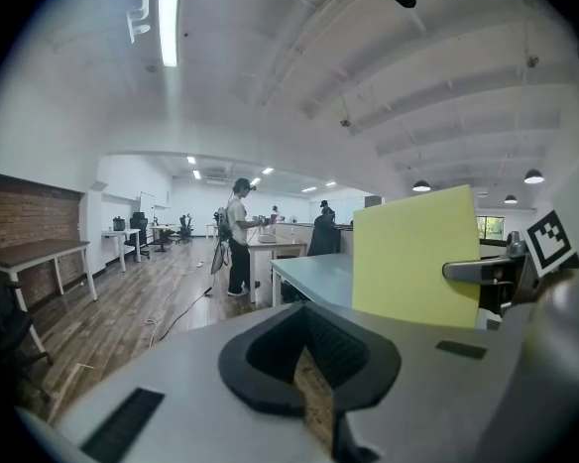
Of the person at (241, 232) and the spot at pixel (294, 96), the one farther from the camera is the spot at pixel (294, 96).
Looking through the camera, the spot at pixel (288, 269) is about 0.95 m away.
The depth of the spot at pixel (203, 114) is 2.17 m.
From the viewpoint, the spot at pixel (339, 109) is farther than the spot at pixel (321, 335) by approximately 2.33 m.
Along the camera's viewing axis, the spot at pixel (282, 133) is 2.86 m out.
Relative to the camera, the spot at pixel (245, 270) sits at a depth of 1.90 m.
